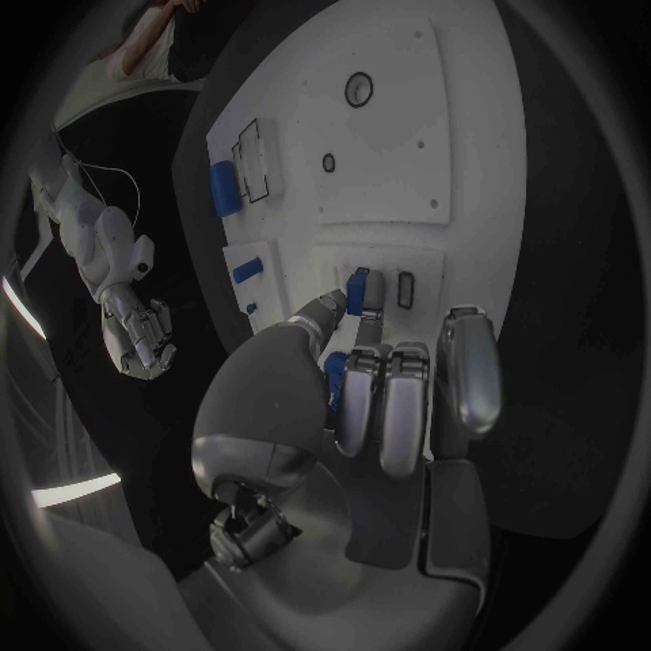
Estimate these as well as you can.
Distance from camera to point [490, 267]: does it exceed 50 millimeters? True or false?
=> True
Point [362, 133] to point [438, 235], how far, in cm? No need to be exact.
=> Approximately 7 centimeters
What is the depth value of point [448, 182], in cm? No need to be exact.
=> Approximately 8 centimeters
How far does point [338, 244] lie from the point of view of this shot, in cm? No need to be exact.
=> Approximately 15 centimeters
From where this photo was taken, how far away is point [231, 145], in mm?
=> Approximately 180 millimeters
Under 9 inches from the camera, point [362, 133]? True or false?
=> True
